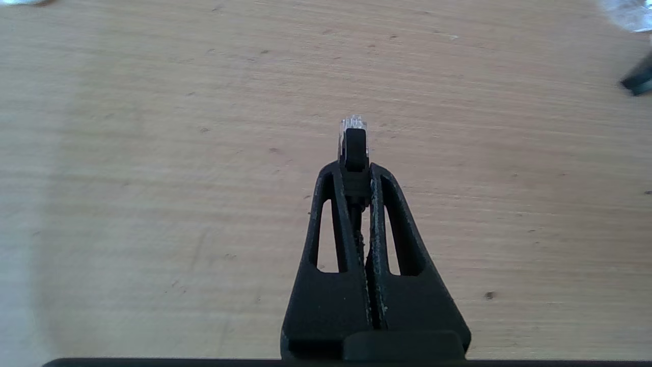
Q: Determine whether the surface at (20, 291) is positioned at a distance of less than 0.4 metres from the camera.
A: Yes.
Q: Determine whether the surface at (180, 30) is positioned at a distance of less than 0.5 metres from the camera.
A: Yes.
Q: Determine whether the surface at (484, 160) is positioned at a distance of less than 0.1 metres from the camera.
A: No.
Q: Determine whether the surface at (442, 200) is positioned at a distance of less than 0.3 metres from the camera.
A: Yes.
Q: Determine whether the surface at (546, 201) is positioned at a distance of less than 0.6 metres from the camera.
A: Yes.
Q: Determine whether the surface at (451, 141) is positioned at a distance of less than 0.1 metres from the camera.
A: No.
